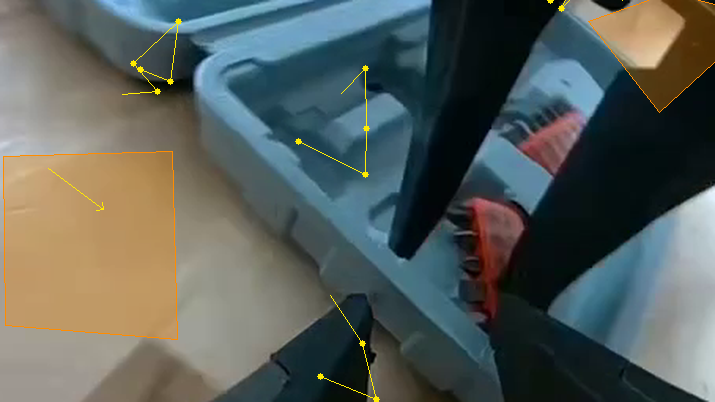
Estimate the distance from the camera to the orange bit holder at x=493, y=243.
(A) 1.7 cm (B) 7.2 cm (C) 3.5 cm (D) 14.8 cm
(D)
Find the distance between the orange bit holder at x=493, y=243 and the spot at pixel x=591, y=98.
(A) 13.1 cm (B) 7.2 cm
(A)
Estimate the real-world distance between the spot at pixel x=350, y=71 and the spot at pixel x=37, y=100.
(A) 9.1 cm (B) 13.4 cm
(A)
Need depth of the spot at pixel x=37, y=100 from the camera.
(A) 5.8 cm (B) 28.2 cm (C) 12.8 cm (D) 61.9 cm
(C)
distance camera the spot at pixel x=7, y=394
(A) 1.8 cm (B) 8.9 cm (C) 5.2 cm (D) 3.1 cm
(B)
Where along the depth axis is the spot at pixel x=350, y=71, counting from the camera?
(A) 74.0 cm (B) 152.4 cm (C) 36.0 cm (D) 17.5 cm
(D)
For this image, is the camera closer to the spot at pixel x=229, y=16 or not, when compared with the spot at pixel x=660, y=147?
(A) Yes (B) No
(B)
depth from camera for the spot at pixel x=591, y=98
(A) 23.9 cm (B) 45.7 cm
(A)
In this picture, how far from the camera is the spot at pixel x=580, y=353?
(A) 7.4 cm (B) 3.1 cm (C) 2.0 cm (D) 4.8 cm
(A)
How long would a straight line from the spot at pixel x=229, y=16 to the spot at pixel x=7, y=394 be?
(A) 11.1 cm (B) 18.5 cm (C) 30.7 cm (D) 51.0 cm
(A)
